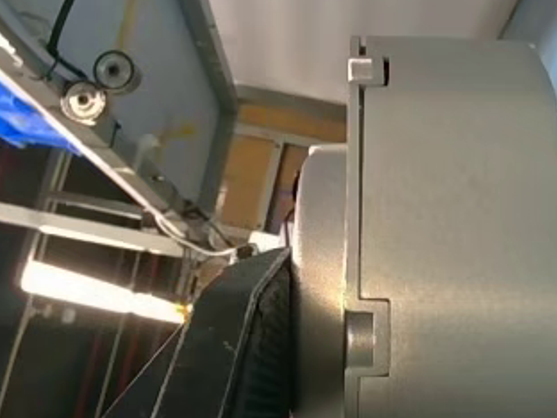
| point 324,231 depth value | 3.7 in. |
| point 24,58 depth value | 19.8 in. |
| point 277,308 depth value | 3.4 in. |
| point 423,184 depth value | 3.3 in. |
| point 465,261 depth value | 3.1 in. |
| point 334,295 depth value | 3.5 in. |
